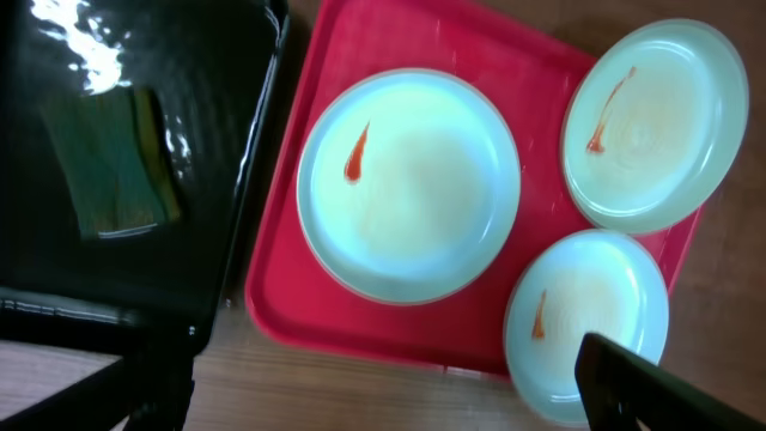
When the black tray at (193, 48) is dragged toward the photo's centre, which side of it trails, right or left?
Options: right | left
left
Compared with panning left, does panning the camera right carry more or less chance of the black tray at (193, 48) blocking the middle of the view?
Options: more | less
less
